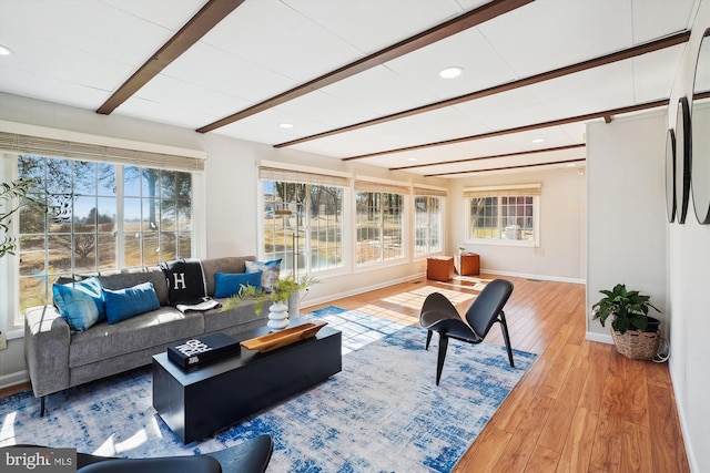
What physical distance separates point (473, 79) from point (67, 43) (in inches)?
102

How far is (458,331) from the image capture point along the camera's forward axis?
278cm

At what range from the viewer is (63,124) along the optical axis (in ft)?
9.95

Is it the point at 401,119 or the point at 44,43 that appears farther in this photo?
the point at 401,119

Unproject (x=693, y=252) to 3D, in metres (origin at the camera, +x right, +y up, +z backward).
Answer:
(1.86, -0.09, -1.87)

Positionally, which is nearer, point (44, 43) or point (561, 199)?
point (44, 43)

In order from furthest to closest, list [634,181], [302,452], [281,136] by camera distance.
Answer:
[281,136]
[634,181]
[302,452]

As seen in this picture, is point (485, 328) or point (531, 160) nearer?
point (485, 328)

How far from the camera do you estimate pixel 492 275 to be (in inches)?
309

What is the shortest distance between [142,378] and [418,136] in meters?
3.76

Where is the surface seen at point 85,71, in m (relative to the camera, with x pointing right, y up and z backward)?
(-1.88, 1.15, -2.38)

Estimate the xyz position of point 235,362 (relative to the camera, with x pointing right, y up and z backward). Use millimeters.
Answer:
(-785, -832, -2248)

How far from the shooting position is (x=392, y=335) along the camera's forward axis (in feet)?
12.7

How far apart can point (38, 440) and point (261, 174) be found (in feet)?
10.7

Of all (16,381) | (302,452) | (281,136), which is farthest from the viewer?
(281,136)

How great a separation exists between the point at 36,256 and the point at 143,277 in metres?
0.84

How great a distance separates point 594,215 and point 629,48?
198 centimetres

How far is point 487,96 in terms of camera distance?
284cm

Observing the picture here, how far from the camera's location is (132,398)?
100 inches

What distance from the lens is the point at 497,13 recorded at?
64.8 inches

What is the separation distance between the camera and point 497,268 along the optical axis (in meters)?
7.99

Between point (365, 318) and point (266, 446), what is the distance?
10.9 feet

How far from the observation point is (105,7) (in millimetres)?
1678
